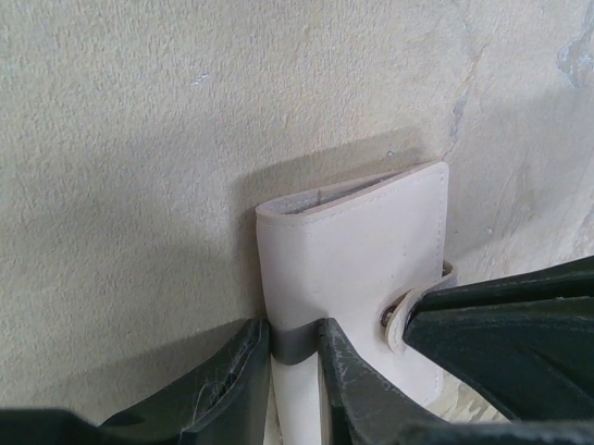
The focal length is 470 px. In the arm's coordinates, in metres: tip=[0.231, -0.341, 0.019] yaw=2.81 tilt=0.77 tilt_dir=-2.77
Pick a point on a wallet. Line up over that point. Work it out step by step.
Wallet: pixel (350, 235)
Spot straight below the gripper: (293, 329)
Offset right in the image ≈ 0.016 m
Offset up in the image ≈ 0.030 m
Image right, in the arm's axes = (cos(yaw), sin(yaw)) = (cos(2.81), sin(2.81)) = (-0.946, 0.326)
Image up, in the arm's axes = (-sin(yaw), cos(yaw)) = (-0.326, -0.946)
Move = offset right × image right + offset up × image up = 0.016 × (-0.946, 0.326) + 0.030 × (-0.326, -0.946) = (-0.025, -0.023) m
New position = tip + move = (0.231, -0.341) + (-0.025, -0.023) = (0.206, -0.364) m
Distance to move = √((-0.025)² + (-0.023)²) = 0.034 m
Lined up before the move (within 0.02 m)? 0.034 ≥ 0.02, so no
